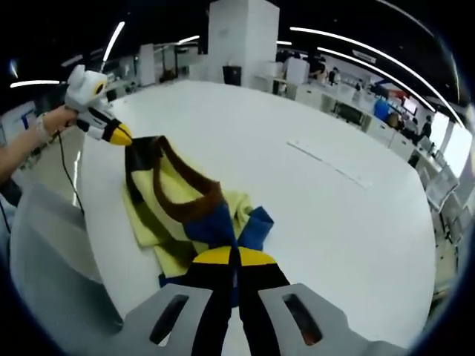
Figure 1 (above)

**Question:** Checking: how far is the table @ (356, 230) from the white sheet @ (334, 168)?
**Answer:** Approximately 203 mm.

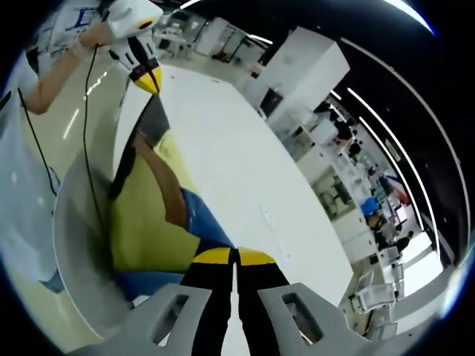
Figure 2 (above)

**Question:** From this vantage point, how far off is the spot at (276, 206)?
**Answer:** Approximately 746 mm.

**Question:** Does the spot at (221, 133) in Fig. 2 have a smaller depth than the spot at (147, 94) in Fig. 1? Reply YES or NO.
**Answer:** YES.

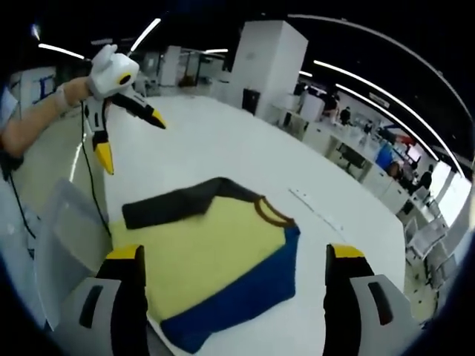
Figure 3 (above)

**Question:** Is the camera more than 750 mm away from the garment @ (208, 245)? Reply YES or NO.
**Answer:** NO.

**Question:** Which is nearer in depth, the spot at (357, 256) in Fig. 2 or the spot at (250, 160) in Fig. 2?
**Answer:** The spot at (250, 160) in Fig. 2.

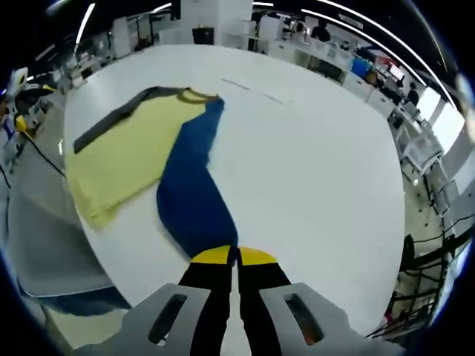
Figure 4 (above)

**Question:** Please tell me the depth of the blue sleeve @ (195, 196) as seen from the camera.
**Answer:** Approximately 183 mm.

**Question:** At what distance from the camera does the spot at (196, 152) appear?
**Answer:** Approximately 263 mm.

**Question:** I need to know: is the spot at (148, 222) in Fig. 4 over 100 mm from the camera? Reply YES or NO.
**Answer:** YES.

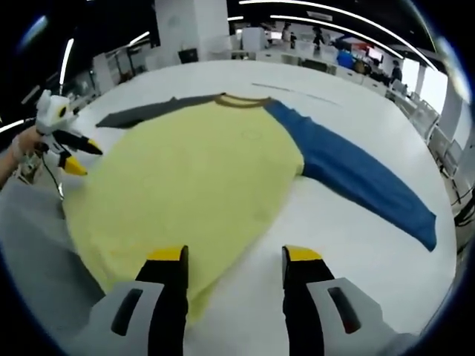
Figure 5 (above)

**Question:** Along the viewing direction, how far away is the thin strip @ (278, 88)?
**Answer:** Approximately 398 mm.

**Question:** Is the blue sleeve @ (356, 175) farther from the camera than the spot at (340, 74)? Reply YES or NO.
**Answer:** NO.

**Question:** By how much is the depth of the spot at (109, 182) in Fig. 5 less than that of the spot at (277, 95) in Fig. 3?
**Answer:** 2517 mm.

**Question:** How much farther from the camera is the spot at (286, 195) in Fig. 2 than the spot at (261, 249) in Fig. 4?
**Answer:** 655 mm.

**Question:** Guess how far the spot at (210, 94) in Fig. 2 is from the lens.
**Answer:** Approximately 1203 mm.

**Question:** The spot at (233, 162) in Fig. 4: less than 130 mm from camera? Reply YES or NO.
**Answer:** NO.

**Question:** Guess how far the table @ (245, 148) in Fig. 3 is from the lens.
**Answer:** Approximately 761 mm.

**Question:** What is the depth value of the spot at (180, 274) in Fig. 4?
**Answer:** Approximately 169 mm.

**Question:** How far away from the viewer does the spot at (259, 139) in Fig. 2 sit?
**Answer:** Approximately 1112 mm.

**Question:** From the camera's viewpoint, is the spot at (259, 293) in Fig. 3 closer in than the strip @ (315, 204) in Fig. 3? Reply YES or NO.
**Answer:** YES.

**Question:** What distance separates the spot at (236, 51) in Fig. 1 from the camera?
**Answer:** Approximately 2134 mm.

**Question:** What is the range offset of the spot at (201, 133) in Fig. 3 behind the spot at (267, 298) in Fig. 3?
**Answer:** Approximately 567 mm.

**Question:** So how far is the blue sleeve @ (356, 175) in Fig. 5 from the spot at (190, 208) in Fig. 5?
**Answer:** Approximately 214 mm.

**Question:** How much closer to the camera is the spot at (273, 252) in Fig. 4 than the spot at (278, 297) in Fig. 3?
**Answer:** 41 mm.

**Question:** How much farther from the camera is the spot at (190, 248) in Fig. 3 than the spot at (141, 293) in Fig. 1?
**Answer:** 161 mm.

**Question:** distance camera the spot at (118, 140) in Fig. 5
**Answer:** Approximately 274 mm.

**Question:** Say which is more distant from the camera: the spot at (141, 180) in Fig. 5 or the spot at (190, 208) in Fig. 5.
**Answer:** The spot at (141, 180) in Fig. 5.

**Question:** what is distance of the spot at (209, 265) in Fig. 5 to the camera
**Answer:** Approximately 112 mm.

